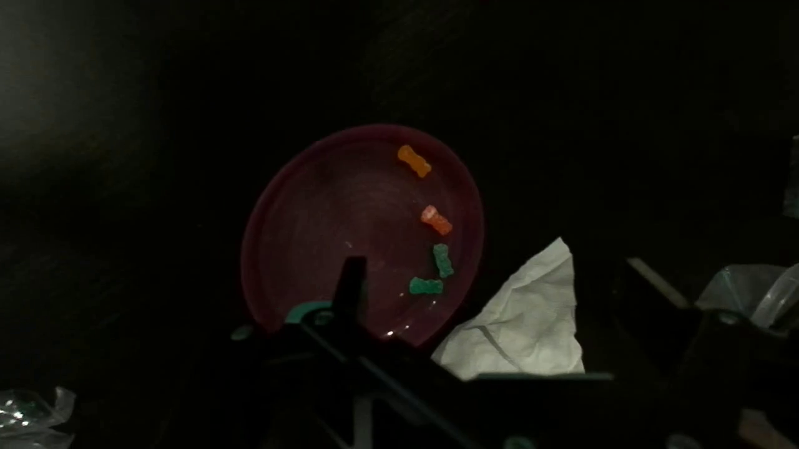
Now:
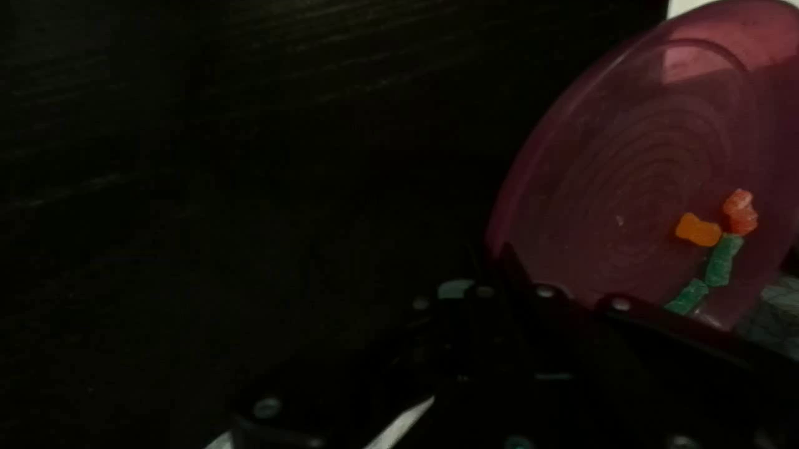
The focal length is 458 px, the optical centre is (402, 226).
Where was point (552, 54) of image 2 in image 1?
out of view
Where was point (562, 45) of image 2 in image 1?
out of view
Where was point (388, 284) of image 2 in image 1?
[521, 210]
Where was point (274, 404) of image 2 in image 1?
on the gripper
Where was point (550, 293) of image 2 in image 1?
on the gripper
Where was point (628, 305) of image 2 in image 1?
on the gripper
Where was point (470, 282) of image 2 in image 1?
on the gripper
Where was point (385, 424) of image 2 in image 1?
on the gripper
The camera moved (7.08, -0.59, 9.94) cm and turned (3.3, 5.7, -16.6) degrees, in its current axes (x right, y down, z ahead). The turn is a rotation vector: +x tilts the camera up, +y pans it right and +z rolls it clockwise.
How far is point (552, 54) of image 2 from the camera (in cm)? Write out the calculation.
In image 1: out of view, so can't triangulate
Estimated depth ≈ 30.5 cm
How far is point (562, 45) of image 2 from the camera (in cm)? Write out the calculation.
In image 1: out of view, so can't triangulate
Estimated depth ≈ 30.6 cm
